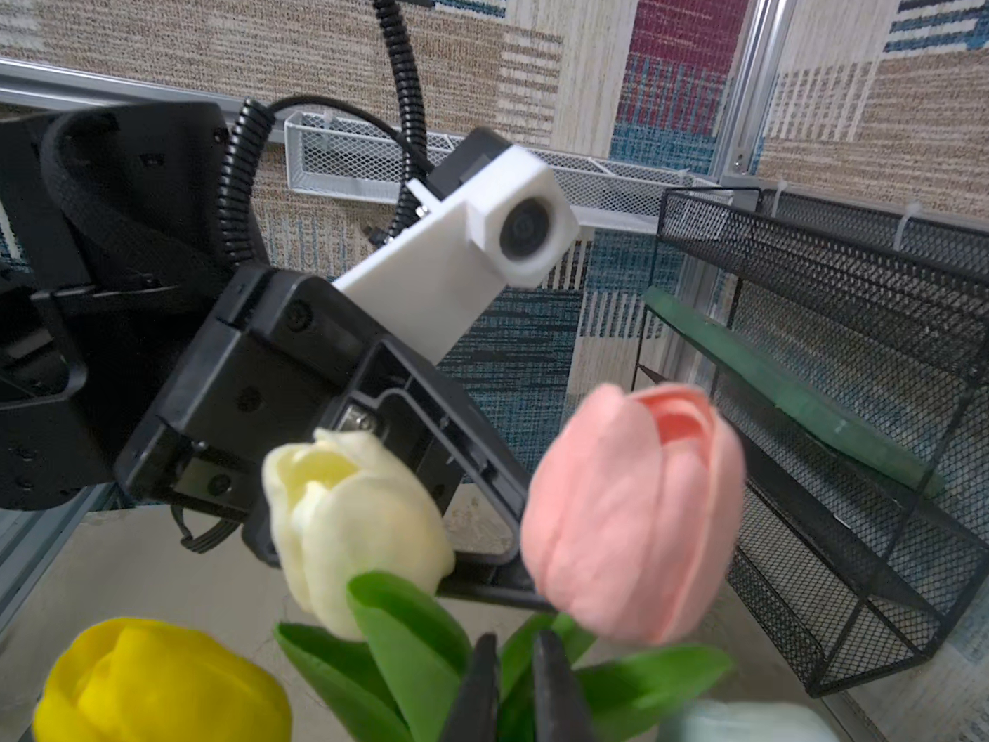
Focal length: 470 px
Query: Self-check: in my camera frame, up or down to aim at the white tulip at (354, 515)? Tell me briefly.
Result: Go up to aim at the white tulip at (354, 515).
Query: Tell me the sideways offset of the white tulip at (354, 515) relative to the end effector. Tell me briefly.
Result: Approximately 3.4 centimeters left.
Query: what's the forward distance to the white tulip at (354, 515) from the fingertips along the tool axis
Tell me briefly.
Result: Around 1.3 centimeters to go.
